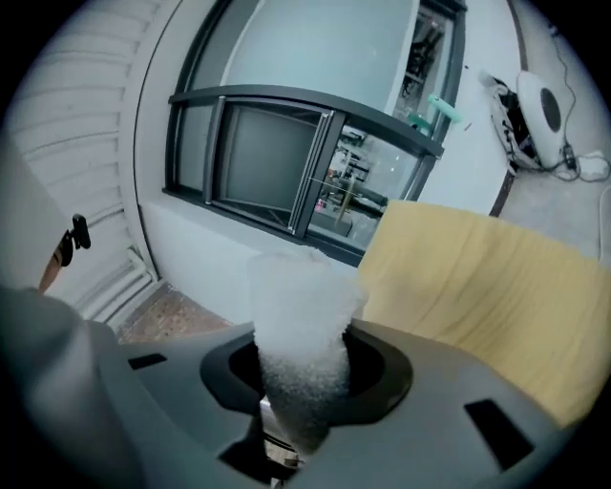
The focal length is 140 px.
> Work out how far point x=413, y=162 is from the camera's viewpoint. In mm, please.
834 millimetres
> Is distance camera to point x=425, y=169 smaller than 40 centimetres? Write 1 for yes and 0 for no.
0
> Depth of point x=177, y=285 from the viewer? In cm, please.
126.8 centimetres
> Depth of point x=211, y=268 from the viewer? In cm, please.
102.3 centimetres
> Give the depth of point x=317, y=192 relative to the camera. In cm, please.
91.0 centimetres
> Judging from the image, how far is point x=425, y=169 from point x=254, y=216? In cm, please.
128.7 centimetres
